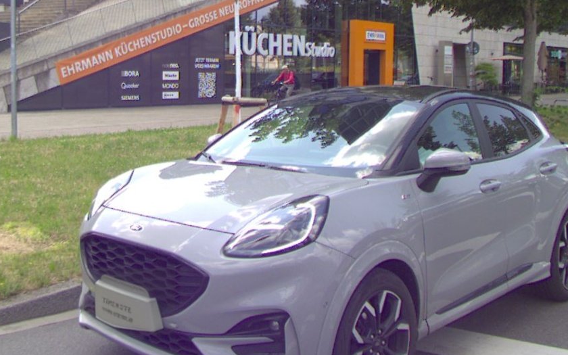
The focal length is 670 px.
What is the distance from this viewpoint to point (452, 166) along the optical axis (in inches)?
150

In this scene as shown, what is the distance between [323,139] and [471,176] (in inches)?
59.6

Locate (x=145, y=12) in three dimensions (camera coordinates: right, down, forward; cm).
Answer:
(-554, -640, 2630)

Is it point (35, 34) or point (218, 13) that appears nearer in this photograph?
point (35, 34)

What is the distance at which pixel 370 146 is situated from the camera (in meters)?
4.43

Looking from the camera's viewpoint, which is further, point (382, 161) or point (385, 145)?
point (385, 145)

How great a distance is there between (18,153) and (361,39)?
26324 millimetres

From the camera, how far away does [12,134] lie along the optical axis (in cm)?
1494

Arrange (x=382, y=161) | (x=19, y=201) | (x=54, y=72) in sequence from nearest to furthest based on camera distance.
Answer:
(x=382, y=161) < (x=19, y=201) < (x=54, y=72)

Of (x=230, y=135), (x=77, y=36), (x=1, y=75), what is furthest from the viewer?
(x=77, y=36)

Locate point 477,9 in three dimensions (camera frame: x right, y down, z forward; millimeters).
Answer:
(4384, -3757, 16345)

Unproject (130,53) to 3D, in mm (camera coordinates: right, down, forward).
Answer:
(-5619, -4385, 24113)

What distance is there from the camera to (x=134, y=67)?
24.4 metres

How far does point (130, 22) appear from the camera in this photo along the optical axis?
25022 mm

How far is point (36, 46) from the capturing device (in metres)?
23.0

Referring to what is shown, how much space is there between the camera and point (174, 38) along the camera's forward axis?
1011 inches

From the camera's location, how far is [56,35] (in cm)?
2429

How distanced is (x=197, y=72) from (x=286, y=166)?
23.5 meters

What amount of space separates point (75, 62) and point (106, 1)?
303 inches

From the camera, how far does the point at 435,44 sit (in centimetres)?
4289

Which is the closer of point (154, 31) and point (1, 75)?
point (1, 75)

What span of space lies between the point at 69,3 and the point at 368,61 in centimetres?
1719

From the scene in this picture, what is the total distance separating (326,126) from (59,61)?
18.4 meters
